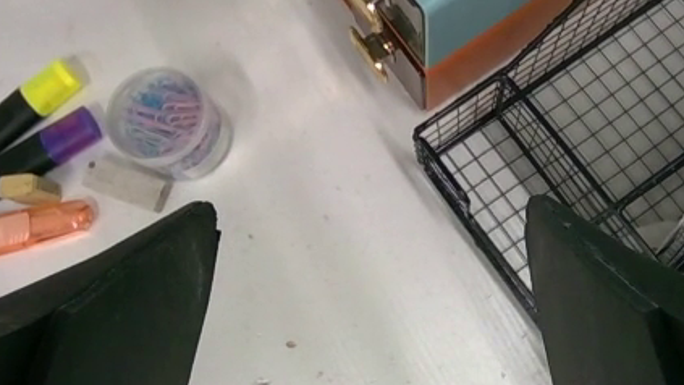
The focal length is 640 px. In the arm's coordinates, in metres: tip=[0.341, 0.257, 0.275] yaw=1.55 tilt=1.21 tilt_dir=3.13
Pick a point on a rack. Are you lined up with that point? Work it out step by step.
Rack: at (600, 118)
Where the gripper would land if lowered vertically: (401, 299)
Error right in the image: about 0.129 m
Error up in the image: about 0.109 m
Image right, in the arm's axes = (cos(yaw), sin(yaw)) = (cos(1.55), sin(1.55)) = (0.021, 1.000)
Image up, in the arm's axes = (-sin(yaw), cos(yaw)) = (-1.000, 0.021)
Move = error right * image right + error up * image up = 0.129 * (0.021, 1.000) + 0.109 * (-1.000, 0.021) = (-0.106, 0.131) m
New position = tip + move = (0.341, 0.257) + (-0.106, 0.131) = (0.235, 0.388) m
Length of the move = sqrt((-0.106)^2 + 0.131^2) = 0.169 m
Lined up (within 0.02 m)? 0.169 >= 0.02, so no
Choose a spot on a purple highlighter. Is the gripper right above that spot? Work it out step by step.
Purple highlighter: at (75, 133)
Where the gripper would land if lowered vertically: (401, 299)
Error right in the image: about -0.210 m
Error up in the image: about 0.106 m
Image right, in the arm's axes = (cos(yaw), sin(yaw)) = (cos(1.55), sin(1.55)) = (0.021, 1.000)
Image up, in the arm's axes = (-sin(yaw), cos(yaw)) = (-1.000, 0.021)
Move = error right * image right + error up * image up = -0.210 * (0.021, 1.000) + 0.106 * (-1.000, 0.021) = (-0.110, -0.208) m
New position = tip + move = (0.341, 0.257) + (-0.110, -0.208) = (0.231, 0.049) m
Length of the move = sqrt((-0.110)^2 + (-0.208)^2) = 0.235 m
Lined up (within 0.02 m)? 0.235 >= 0.02, so no
